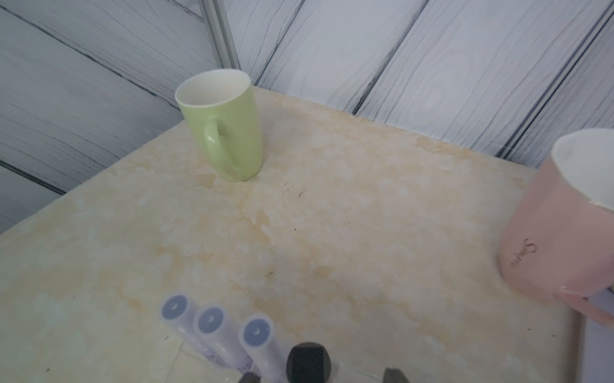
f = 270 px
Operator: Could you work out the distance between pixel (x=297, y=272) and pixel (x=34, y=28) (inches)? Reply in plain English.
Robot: 16.0 in
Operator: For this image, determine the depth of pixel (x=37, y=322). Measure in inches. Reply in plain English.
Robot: It's about 9.6 in away.
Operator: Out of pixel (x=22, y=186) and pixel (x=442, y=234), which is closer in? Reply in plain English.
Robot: Closer: pixel (x=442, y=234)
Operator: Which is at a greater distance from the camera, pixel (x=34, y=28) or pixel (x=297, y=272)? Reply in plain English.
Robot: Pixel (x=34, y=28).
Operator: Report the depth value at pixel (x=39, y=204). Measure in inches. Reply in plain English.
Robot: 15.2 in from the camera.
